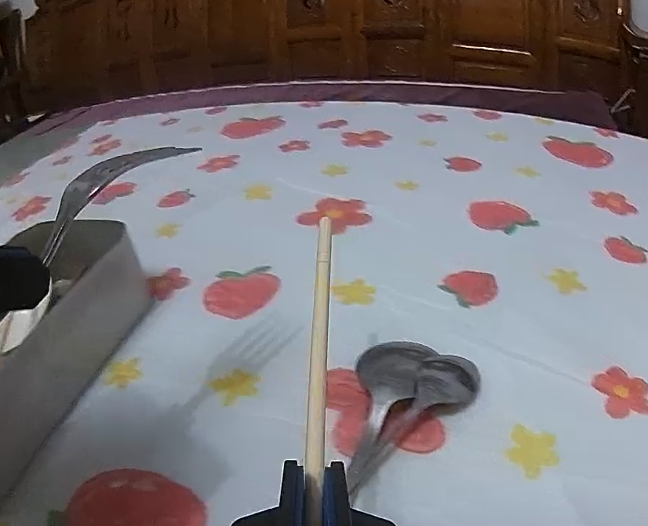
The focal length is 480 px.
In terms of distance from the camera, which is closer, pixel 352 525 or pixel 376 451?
pixel 352 525

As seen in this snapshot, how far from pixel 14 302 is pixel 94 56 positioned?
69.35 inches

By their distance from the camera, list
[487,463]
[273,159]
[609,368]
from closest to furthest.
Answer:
[487,463] → [609,368] → [273,159]

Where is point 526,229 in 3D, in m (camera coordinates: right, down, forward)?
(0.146, -0.029, 0.333)

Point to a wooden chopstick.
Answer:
[318,349]

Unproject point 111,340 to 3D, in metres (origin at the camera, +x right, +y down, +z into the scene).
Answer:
(-0.127, 0.043, 0.267)

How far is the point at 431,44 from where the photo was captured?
112.4 centimetres

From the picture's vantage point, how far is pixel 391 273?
11.89 inches

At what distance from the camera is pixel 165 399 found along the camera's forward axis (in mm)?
234

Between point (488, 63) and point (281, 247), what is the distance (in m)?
0.992

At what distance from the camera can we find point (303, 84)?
47.82 inches

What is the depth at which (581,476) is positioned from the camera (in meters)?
0.171

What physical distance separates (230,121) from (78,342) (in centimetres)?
45.7

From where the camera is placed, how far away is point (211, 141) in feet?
1.868

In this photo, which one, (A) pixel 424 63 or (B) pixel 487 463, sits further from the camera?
(A) pixel 424 63

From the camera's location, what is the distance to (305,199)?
0.399 m

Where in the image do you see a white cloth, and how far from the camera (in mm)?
(591, 302), 262 mm

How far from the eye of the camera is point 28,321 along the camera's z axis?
26.4 cm

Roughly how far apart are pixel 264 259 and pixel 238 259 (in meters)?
0.020
